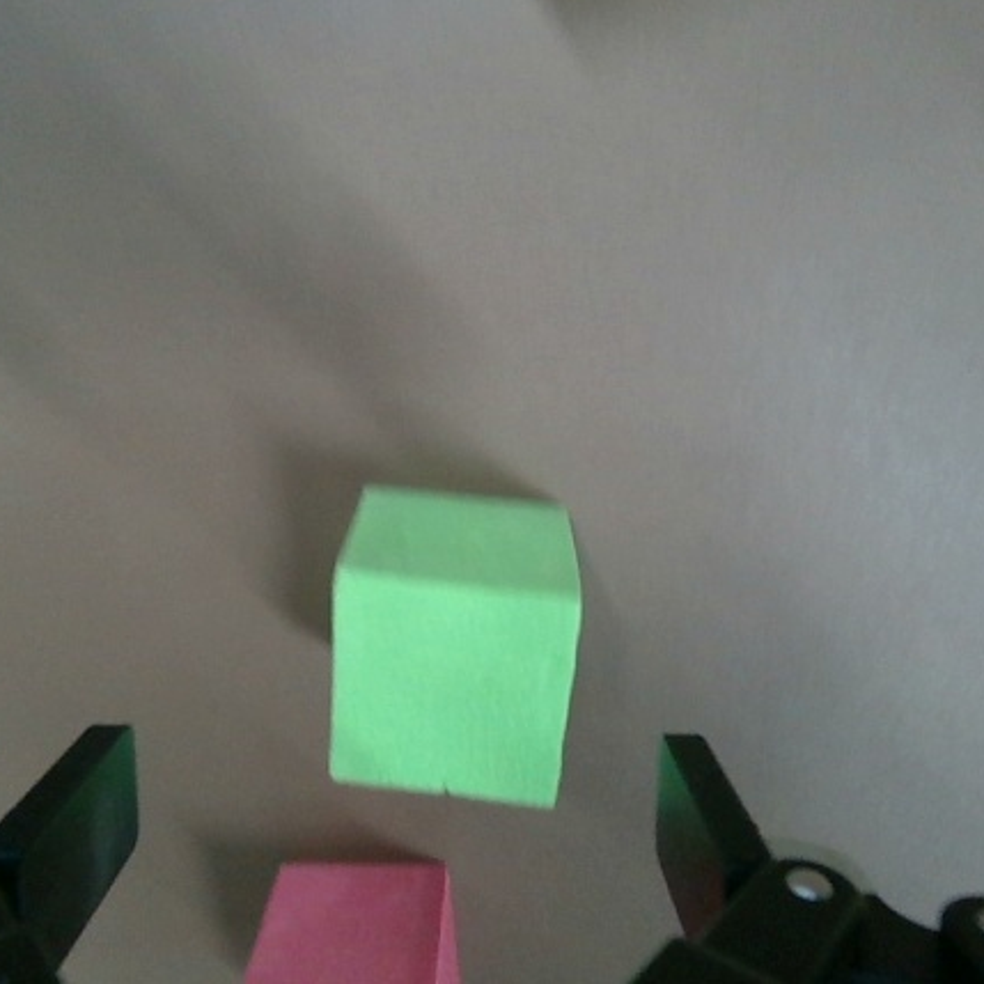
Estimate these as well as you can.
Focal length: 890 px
Q1. how wide is the green block at [455, 583], more than 13cm? Return a boolean.
A1. False

Q2. Which has the larger distance to the camera, the green block at [455, 583] or the red block at [342, 925]?
A2. The red block

Q3. What size is the green block at [455, 583] along its longest edge, in cm?
A3. 8.3cm

